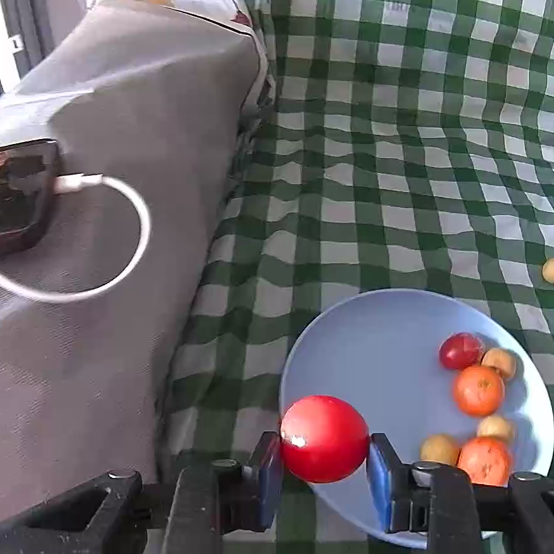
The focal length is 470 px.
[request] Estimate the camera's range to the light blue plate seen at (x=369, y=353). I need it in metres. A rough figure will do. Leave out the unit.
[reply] 0.33
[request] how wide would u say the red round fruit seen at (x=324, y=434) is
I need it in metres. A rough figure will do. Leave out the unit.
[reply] 0.03
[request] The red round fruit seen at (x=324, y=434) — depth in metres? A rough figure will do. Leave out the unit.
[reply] 0.14
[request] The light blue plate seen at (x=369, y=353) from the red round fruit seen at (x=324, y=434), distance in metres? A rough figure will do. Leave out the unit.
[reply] 0.20
